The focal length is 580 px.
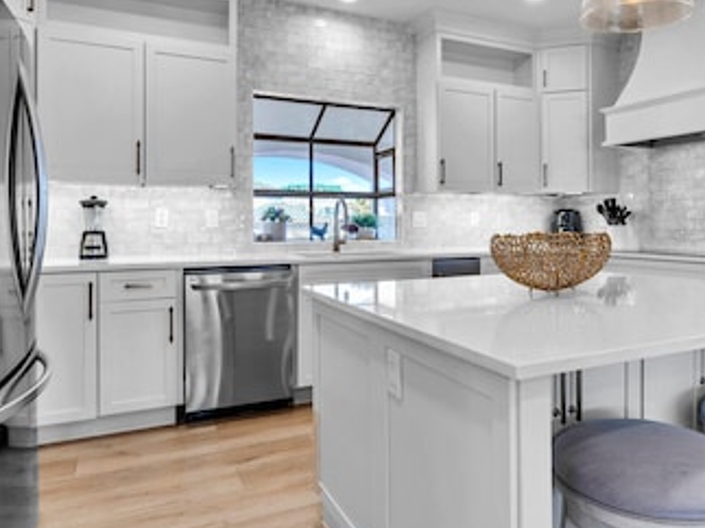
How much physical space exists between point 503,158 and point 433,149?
639mm

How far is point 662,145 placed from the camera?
4220 millimetres

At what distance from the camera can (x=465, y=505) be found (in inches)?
50.1

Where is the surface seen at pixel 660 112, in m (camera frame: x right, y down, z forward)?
(2.13, -1.05, 3.75)

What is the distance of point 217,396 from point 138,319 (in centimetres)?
63

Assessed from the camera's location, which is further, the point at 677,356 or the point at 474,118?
the point at 474,118

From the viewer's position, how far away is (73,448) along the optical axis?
3.26m

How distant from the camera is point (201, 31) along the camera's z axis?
4025 mm

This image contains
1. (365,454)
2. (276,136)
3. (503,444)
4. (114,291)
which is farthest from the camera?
(276,136)

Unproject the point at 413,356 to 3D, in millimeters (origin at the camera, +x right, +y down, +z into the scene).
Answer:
(159, 226, 1460)

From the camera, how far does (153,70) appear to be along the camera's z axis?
11.8 ft

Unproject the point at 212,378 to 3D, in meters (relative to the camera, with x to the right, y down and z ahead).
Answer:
(-0.78, 0.65, 3.53)

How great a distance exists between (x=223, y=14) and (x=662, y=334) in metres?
3.74

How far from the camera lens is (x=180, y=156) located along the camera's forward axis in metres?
3.70

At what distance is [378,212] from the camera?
15.6 feet

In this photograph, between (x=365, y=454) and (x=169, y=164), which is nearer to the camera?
(x=365, y=454)

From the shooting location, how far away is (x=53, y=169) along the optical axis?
342 centimetres

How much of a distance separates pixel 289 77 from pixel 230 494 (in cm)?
283

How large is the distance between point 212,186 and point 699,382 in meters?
3.10

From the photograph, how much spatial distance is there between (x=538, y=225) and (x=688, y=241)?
4.23 ft

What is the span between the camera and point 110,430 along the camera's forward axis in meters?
3.44

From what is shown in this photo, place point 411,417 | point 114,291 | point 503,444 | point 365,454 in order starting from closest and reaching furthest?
1. point 503,444
2. point 411,417
3. point 365,454
4. point 114,291
